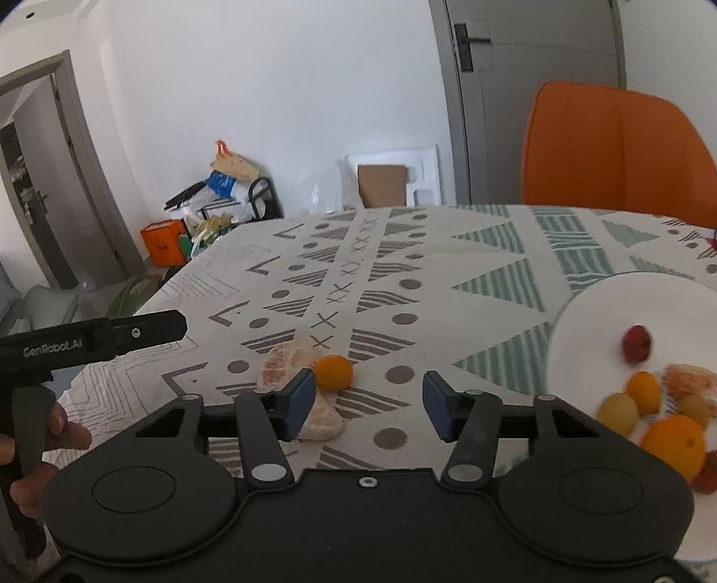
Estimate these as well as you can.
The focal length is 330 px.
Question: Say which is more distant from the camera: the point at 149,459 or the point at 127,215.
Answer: The point at 127,215 is more distant.

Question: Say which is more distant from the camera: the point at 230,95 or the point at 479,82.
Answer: The point at 230,95 is more distant.

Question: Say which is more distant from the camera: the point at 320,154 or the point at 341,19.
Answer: The point at 320,154 is more distant.

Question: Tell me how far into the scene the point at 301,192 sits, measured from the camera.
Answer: Roughly 1.6 m from the viewpoint.

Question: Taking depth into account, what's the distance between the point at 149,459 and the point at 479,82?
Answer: Around 1.6 m.

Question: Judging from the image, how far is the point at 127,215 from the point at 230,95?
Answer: Around 1.3 m.

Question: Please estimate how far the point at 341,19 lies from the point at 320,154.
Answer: It's about 0.7 m.

